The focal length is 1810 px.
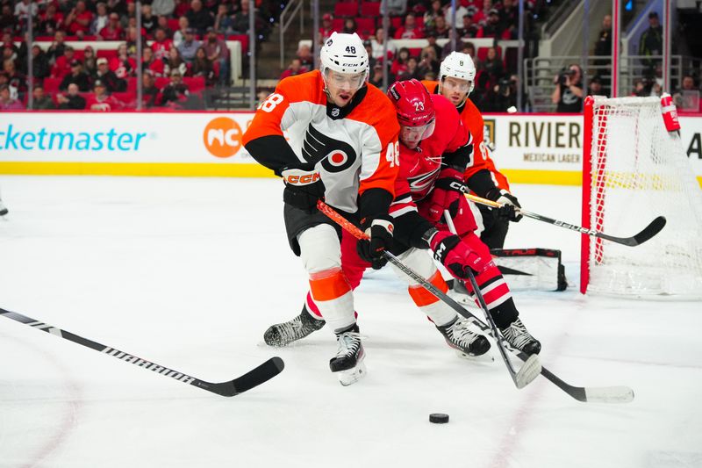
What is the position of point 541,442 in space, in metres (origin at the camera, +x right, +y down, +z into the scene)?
(0.48, 0.52, 4.54)

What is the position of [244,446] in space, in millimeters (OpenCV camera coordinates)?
(-265, 528, 4488)

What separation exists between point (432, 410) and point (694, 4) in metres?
16.4

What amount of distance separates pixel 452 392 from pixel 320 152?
3.25 feet

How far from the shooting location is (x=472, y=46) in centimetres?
1794

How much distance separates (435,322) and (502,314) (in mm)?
404

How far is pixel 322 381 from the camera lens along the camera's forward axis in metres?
5.60

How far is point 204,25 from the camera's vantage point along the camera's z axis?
20.9 meters

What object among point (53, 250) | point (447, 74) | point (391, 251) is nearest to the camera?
point (391, 251)

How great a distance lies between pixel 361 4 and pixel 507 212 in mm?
13046

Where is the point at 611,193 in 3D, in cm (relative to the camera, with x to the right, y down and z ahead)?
(136, -21, 945)

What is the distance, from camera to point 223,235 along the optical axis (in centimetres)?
1174

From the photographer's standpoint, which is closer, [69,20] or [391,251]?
[391,251]

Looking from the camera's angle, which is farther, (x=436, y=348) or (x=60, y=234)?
(x=60, y=234)

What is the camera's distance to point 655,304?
7.89 meters

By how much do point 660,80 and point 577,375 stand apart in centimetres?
1075

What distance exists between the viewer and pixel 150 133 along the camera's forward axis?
19.6 m

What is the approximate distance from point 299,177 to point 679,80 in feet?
38.4

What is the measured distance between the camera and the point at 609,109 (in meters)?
8.44

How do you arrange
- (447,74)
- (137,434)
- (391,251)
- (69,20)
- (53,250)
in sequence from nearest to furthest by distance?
(137,434)
(391,251)
(447,74)
(53,250)
(69,20)

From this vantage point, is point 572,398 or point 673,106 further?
point 673,106

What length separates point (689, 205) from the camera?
825cm

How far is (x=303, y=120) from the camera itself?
5.82 meters
